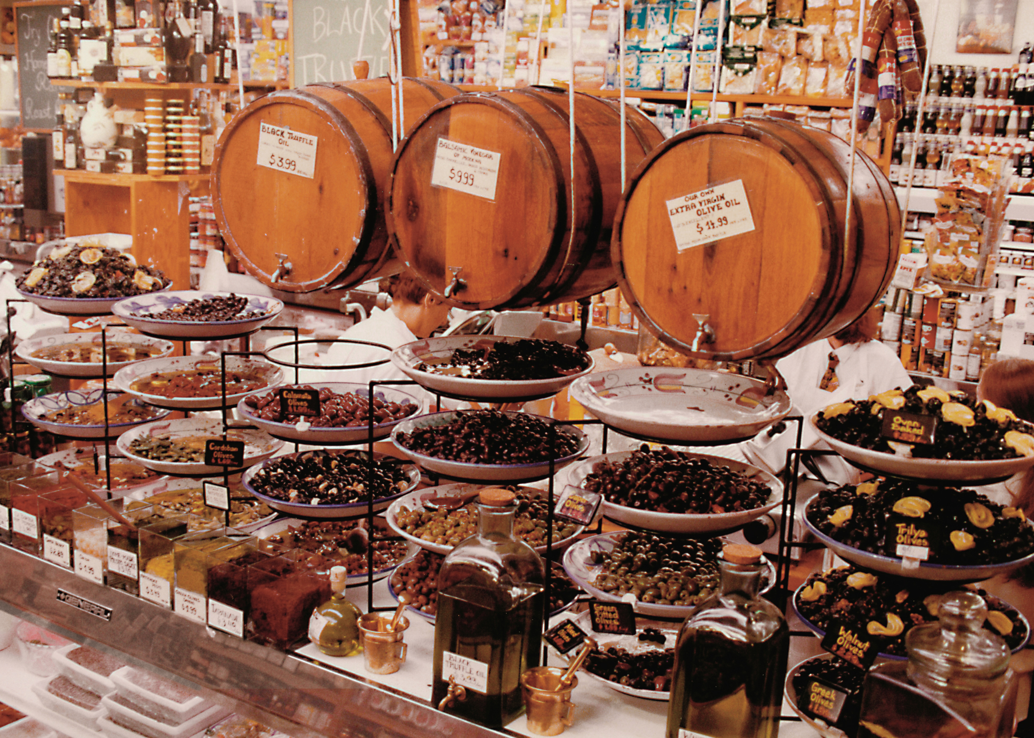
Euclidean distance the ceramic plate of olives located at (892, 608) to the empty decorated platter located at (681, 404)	44 cm.
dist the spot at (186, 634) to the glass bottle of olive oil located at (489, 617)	64 cm.
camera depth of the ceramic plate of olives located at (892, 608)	201 cm.
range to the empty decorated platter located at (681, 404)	220 cm.
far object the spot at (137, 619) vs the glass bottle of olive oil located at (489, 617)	The spot at (137, 619).
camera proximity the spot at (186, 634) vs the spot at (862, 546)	The spot at (862, 546).
